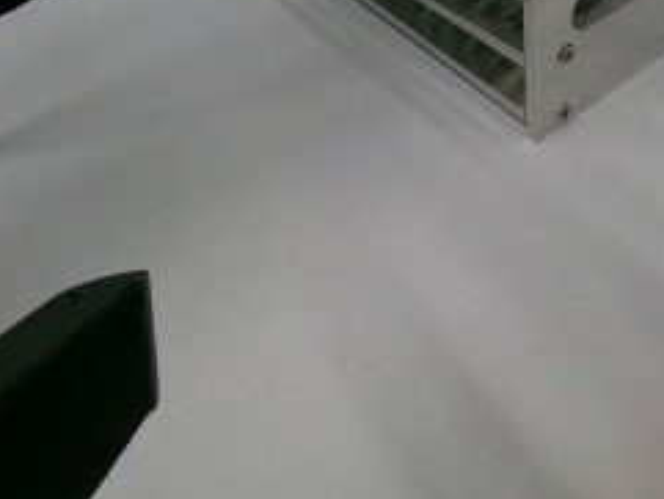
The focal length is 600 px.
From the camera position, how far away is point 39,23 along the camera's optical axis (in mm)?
449

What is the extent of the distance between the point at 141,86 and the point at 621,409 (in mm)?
313

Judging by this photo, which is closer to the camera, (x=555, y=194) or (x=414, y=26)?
(x=555, y=194)

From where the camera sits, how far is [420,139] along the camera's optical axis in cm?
27.9

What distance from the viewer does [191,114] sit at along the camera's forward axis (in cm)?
34.0

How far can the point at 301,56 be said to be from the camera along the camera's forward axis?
1.121 feet

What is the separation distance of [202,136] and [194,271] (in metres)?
0.088

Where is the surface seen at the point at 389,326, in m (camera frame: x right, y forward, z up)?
(0.023, 0.228, -0.029)

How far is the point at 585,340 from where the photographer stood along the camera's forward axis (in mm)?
202

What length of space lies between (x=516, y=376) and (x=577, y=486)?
40 mm

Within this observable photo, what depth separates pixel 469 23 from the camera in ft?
0.818

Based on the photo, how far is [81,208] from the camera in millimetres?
320

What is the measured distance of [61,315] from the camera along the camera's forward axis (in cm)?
8.1

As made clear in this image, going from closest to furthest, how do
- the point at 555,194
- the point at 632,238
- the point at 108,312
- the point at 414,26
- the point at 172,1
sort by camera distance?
the point at 108,312 < the point at 632,238 < the point at 555,194 < the point at 414,26 < the point at 172,1

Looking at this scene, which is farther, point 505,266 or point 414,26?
point 414,26

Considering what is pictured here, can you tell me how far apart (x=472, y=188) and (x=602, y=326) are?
8.1cm

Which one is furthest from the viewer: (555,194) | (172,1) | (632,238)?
(172,1)

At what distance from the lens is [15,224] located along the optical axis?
327 millimetres

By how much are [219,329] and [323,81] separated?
15.0 cm

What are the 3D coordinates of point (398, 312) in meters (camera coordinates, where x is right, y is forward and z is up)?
(0.026, 0.230, -0.024)

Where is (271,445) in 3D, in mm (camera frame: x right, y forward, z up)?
(-21, 216, -70)

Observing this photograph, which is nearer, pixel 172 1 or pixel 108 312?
pixel 108 312

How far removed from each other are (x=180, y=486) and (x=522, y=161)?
187 mm
